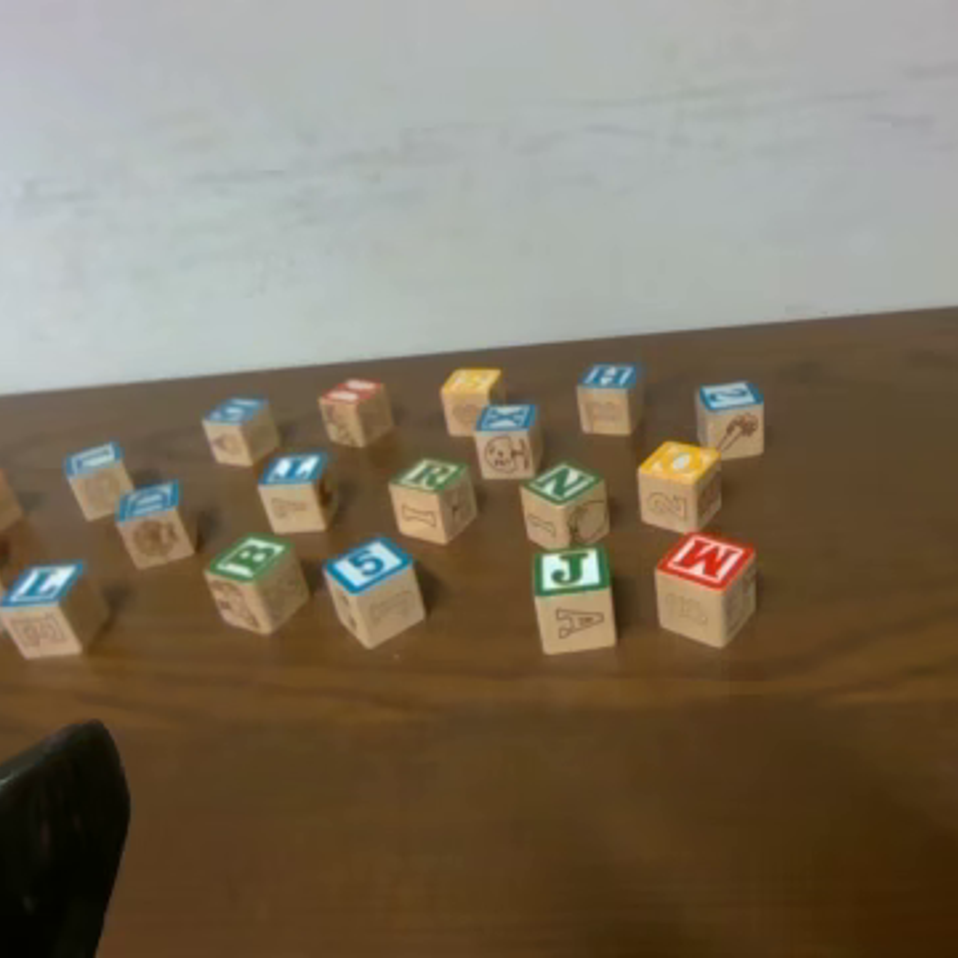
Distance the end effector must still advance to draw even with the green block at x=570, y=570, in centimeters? 22.3cm
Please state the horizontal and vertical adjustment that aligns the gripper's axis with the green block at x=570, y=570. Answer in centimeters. 1.0cm to the right, then 10.5cm down
